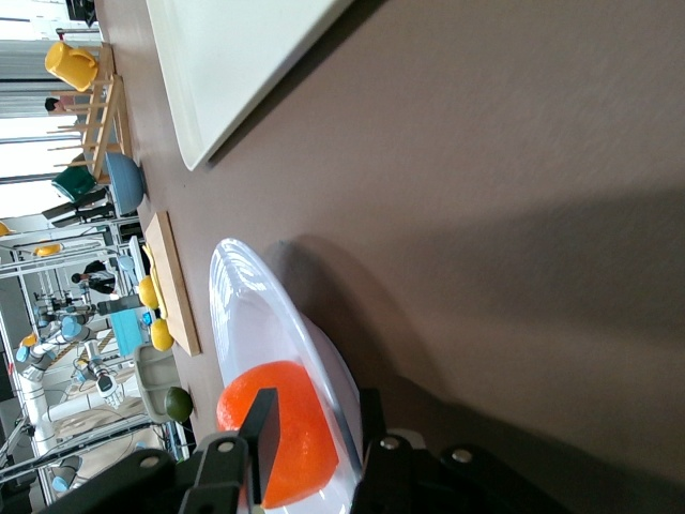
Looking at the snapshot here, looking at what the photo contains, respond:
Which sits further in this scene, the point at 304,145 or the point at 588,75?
the point at 304,145

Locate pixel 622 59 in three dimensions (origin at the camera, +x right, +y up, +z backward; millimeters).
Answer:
(53, 38, -79)

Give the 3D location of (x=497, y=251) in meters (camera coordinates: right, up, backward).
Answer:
(0.042, 0.002, -0.114)

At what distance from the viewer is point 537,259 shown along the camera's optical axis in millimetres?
104

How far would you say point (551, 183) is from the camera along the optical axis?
9.6cm

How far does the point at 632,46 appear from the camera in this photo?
3.03 inches

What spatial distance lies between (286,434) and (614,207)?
155mm

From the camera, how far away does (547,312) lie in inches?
4.11

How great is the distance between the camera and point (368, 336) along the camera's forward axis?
186mm

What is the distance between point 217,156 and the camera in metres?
0.34

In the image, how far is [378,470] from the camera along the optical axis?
0.335 feet

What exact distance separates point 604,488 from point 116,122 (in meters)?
1.06

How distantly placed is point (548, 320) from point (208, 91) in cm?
28.3

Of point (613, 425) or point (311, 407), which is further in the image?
point (311, 407)

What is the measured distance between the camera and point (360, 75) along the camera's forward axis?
15.1cm

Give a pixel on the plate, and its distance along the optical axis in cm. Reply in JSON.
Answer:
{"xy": [257, 312], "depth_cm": 26.2}

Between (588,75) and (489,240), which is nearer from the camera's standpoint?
(588,75)

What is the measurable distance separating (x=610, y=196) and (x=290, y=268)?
186 mm
